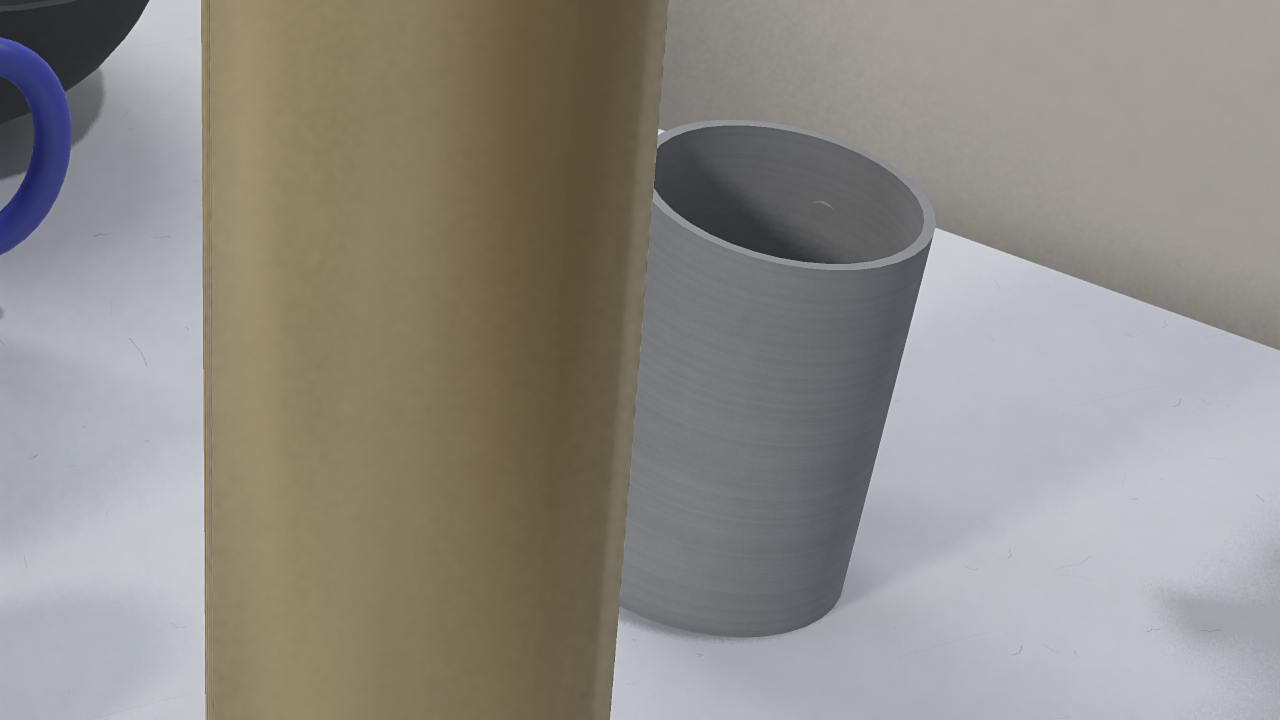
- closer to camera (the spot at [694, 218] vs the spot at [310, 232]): The spot at [310, 232]
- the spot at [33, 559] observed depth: 108cm
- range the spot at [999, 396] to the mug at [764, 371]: 19cm
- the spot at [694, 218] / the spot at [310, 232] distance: 54cm
